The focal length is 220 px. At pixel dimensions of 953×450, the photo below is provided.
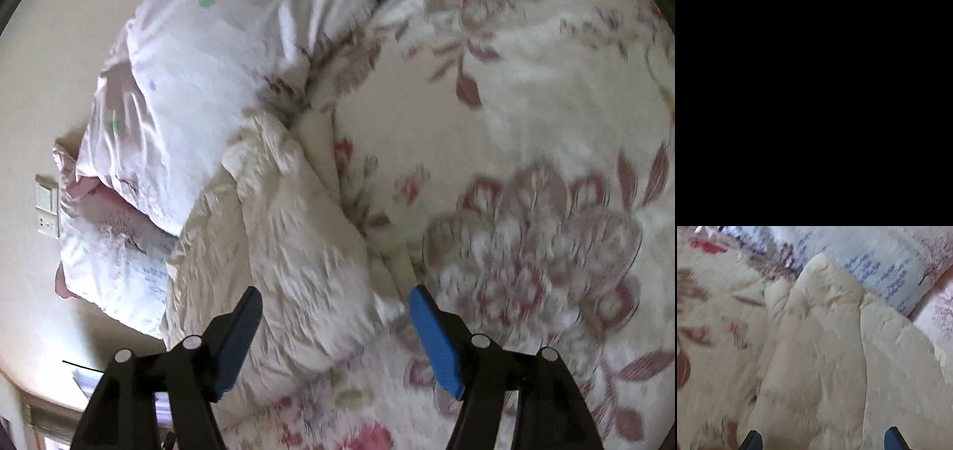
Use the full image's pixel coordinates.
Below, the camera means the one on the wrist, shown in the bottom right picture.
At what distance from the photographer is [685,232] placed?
0.275 m

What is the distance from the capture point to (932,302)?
1.320 ft

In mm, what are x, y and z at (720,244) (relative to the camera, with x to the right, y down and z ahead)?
(-150, -154, 306)

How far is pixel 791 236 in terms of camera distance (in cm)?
32.1

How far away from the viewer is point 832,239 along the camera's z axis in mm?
328

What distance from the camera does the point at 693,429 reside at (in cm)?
12.0

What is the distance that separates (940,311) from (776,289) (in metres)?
0.333

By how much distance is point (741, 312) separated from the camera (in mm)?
230

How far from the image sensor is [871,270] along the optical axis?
0.350 metres

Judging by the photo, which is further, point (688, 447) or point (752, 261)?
point (752, 261)

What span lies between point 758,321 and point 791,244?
0.161 metres

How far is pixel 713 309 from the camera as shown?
20.7 cm

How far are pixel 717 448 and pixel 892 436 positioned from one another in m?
0.110

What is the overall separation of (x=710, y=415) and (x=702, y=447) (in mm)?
25

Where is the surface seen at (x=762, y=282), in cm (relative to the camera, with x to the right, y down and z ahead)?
(-7.3, -8.1, 29.7)

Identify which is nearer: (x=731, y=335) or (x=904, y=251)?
(x=731, y=335)

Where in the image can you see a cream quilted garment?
(843, 376)

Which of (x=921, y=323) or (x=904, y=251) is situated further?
(x=921, y=323)
